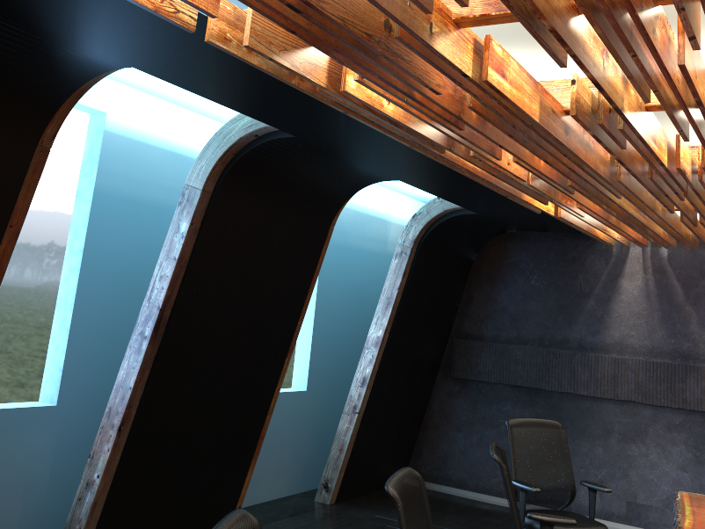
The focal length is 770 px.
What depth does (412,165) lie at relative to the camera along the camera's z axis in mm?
5732

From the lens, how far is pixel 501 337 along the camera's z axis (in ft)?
30.6

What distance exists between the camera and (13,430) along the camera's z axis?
18.4ft

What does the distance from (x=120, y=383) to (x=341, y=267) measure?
13.4ft

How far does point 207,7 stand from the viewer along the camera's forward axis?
265 centimetres

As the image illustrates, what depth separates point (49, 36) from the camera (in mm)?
3477

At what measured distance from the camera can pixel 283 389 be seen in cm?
861

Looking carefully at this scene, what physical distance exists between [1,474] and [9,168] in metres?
2.50

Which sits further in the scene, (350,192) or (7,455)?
(350,192)

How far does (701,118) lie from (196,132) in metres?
4.55

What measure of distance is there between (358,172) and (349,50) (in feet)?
10.6

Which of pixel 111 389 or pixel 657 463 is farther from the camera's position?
pixel 657 463

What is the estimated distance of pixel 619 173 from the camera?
16.3 ft

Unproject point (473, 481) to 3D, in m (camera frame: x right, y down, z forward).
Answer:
(1.38, 2.44, 9.35)

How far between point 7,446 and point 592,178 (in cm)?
441

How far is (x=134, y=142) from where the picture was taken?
6.32 meters

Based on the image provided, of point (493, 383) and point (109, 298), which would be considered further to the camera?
point (493, 383)

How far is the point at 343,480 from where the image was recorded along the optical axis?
8448 millimetres

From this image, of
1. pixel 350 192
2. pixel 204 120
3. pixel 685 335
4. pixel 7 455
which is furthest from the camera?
pixel 685 335

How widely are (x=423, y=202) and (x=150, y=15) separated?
8.20 meters

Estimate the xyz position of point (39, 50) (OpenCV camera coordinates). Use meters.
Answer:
(-1.53, -1.03, 3.64)

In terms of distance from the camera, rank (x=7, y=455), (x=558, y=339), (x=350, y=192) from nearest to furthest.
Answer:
(x=7, y=455) → (x=350, y=192) → (x=558, y=339)

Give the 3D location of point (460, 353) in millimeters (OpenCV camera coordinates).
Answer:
(1290, 1043, 9537)
